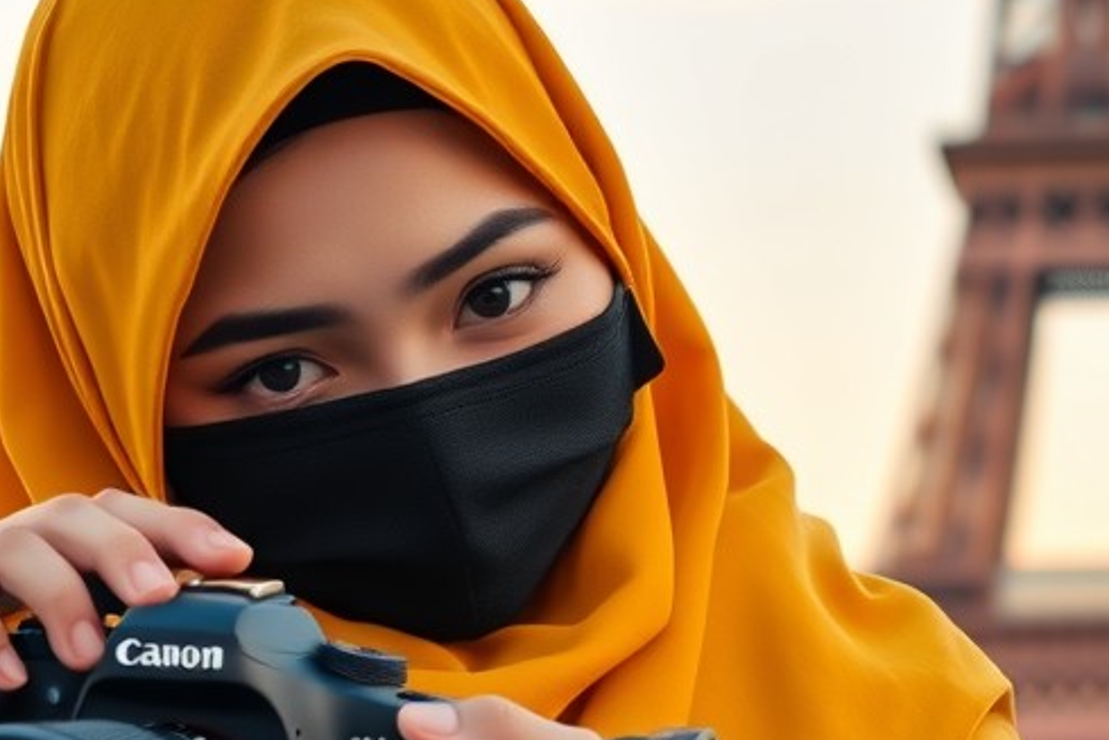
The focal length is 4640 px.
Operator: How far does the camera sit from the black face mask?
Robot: 1.29m
